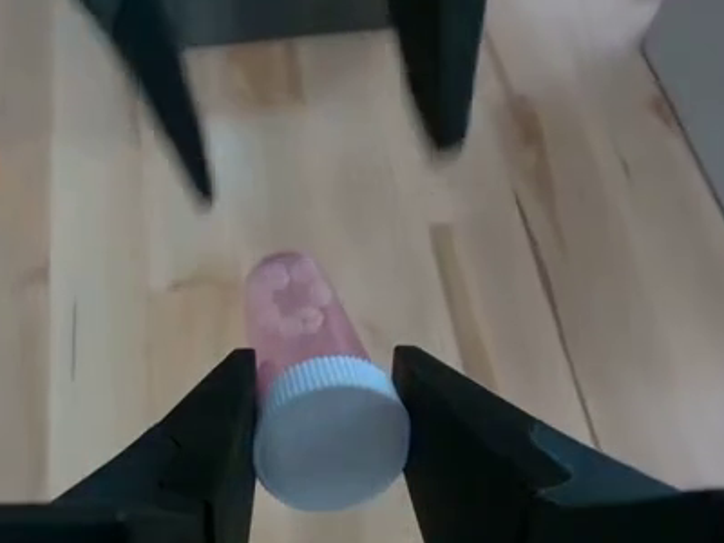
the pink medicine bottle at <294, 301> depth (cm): 11.8
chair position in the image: Not found
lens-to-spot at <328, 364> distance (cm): 9.2
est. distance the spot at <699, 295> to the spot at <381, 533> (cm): 16.8
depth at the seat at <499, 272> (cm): Not found
